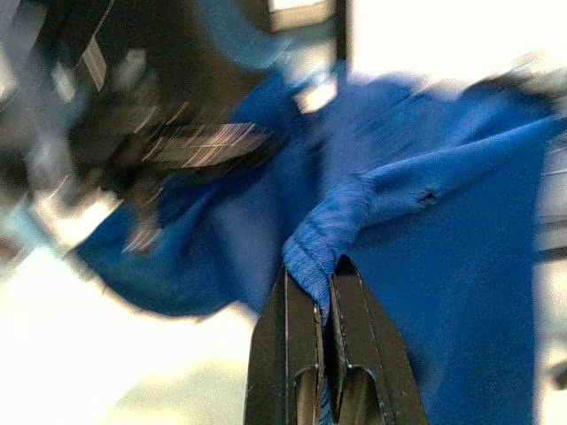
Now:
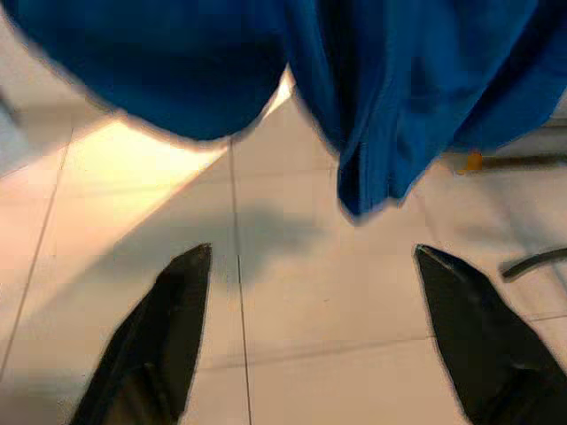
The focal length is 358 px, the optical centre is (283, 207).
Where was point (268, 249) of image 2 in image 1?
hidden
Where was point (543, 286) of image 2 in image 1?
out of view
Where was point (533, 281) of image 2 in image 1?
out of view
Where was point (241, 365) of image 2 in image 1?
out of view
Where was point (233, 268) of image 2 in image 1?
hidden
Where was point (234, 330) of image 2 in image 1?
out of view
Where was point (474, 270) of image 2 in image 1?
on the gripper
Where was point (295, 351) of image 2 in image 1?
out of view
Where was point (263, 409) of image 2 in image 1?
out of view
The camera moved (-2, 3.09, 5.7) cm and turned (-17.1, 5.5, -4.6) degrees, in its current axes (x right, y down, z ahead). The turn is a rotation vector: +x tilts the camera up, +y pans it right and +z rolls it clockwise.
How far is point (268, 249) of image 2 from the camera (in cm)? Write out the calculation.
In image 1: hidden, so can't triangulate
Estimated depth: about 91.2 cm
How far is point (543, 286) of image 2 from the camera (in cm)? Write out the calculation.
In image 1: out of view, so can't triangulate
Estimated depth: about 84.4 cm
